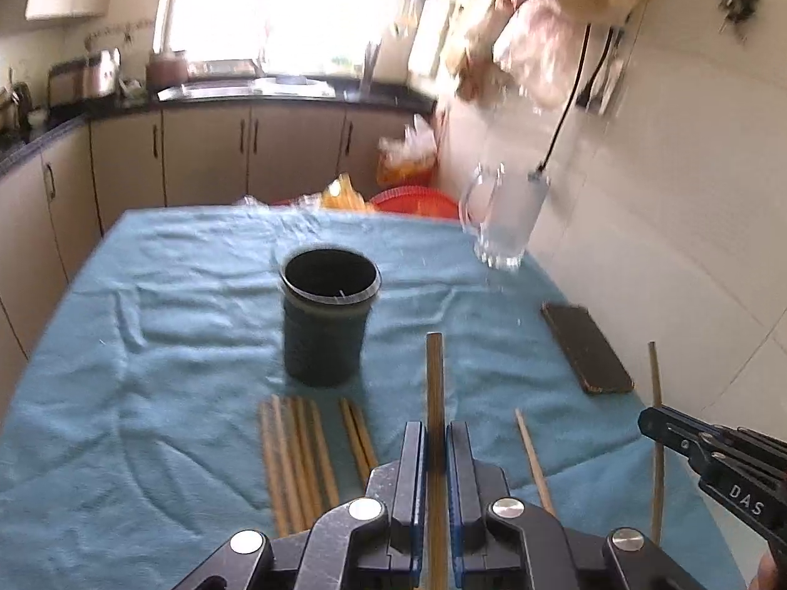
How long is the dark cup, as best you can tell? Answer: Approx. 125 mm
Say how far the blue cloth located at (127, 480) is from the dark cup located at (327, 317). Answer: Approx. 212 mm
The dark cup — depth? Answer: Approx. 284 mm
